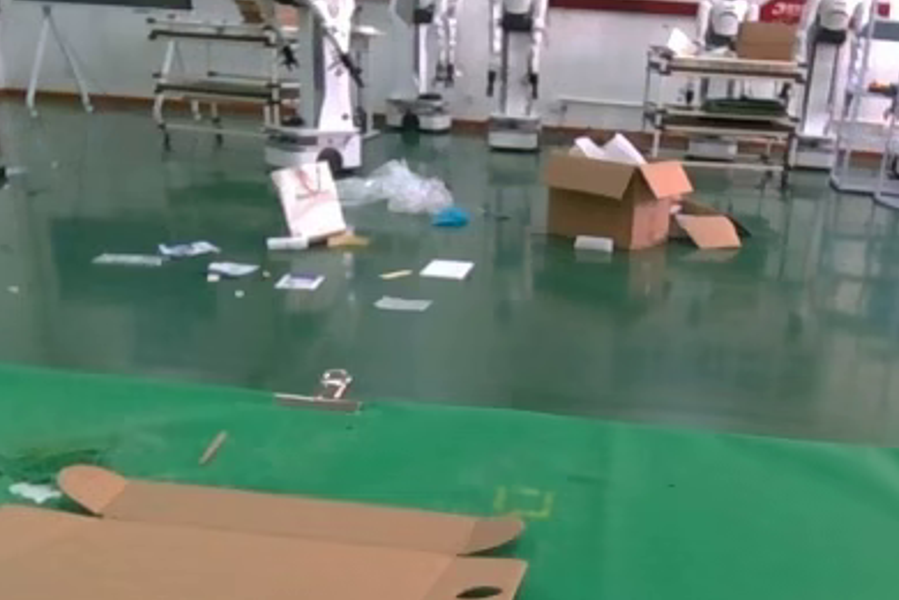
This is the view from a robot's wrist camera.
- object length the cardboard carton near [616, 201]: 22.3in.
